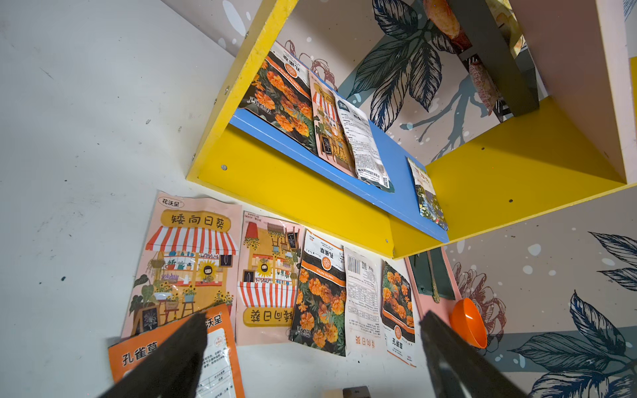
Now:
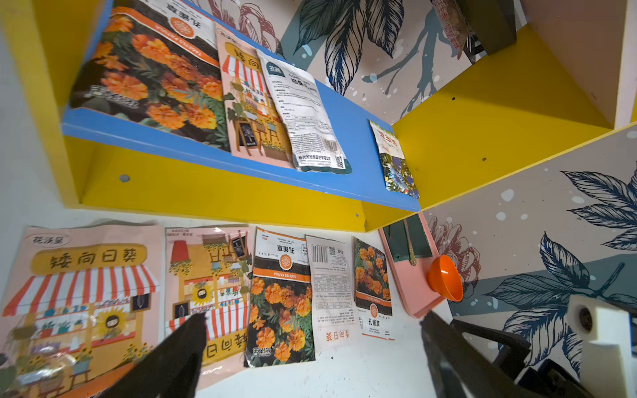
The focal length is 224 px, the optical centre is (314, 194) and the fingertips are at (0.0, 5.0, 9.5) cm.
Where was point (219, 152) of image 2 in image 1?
[309, 153]
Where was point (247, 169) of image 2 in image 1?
[324, 170]
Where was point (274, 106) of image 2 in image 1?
[342, 130]
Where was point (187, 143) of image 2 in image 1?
[293, 142]
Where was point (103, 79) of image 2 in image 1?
[255, 94]
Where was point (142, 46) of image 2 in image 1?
[271, 78]
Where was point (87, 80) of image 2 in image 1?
[249, 93]
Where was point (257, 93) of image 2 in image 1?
[331, 119]
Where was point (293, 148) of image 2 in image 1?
[355, 162]
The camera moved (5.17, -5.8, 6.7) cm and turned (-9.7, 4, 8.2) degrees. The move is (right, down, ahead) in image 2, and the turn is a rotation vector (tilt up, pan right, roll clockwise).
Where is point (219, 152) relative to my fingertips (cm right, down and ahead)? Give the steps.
In image 1: (309, 153)
Lens distortion: small
Without the rotation = (309, 153) rotated by (9.7, -4, -8.2) degrees = (284, 114)
Disparity in x = 284 - 219 = 65 px
Pixels from centre = 284 - 314 = -30 px
Depth = (focal length * move right - pixels from centre * move ahead) / disparity = (224 * 5.17 - (-30) * 6.7) / 65 = (1158.08 - (-201)) / 65 = 1359.08 / 65 = 20.9 cm
Right of the camera ~ -8.8 cm
Down from the camera ~ -3.7 cm
Offset = (right, down, depth) - fingertips = (-8.8, -3.7, 20.9) - (0.0, 5.0, 9.5) = (-8.8, -8.7, 11.4) cm
Would the fingertips close on that exact spot? no
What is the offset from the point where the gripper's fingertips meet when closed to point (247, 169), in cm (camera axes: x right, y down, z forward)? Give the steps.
In image 1: (324, 170)
Lens distortion: small
Without the rotation = (324, 170) rotated by (9.7, -4, -8.2) degrees = (302, 131)
Disparity in x = 302 - 247 = 55 px
Pixels from centre = 302 - 314 = -12 px
Depth = (focal length * move right - pixels from centre * move ahead) / disparity = (224 * 5.17 - (-12) * 6.7) / 55 = (1158.08 - (-80.4)) / 55 = 1238.48 / 55 = 22.5 cm
Right of the camera ~ -6.7 cm
Down from the camera ~ -2.3 cm
Offset = (right, down, depth) - fingertips = (-6.7, -2.3, 22.5) - (0.0, 5.0, 9.5) = (-6.7, -7.3, 13.0) cm
Would the fingertips close on that exact spot? no
